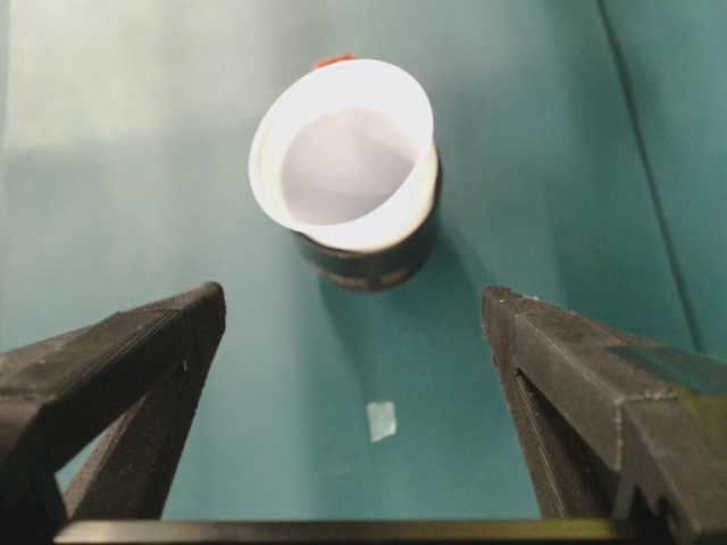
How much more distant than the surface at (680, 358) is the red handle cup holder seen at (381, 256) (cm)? 22.5 cm
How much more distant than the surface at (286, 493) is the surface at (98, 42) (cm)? 7.9 cm
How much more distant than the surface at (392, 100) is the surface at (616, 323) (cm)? 4.6 cm
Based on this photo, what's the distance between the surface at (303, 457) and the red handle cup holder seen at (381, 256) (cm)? 10.2 cm
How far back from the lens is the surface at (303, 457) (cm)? 33.1 cm
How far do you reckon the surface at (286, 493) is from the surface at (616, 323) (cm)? 17.4 cm
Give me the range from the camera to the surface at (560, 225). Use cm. 35.4 cm
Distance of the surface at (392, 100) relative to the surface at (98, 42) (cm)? 21.3 cm
